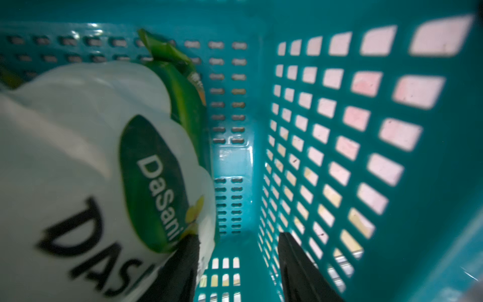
1. How far left or right of the fingertips is the white DaSani bag at <78, 157>?
Options: left by 4.8 cm | right by 4.8 cm
left by 4.8 cm
2. Estimate how much forward motion is left before the fingertips come level with the teal basket at <235, 159>.
Options: 19.8 cm | 9.6 cm | 40.8 cm
9.6 cm
3. Estimate the left/right move needed to align the gripper with the teal basket at <235, 159>.
Left by 0.3 cm.
4. Gripper vs the white DaSani bag at <78, 157> in the camera picture: move up or move down to point straight at it?
Options: down | up
up
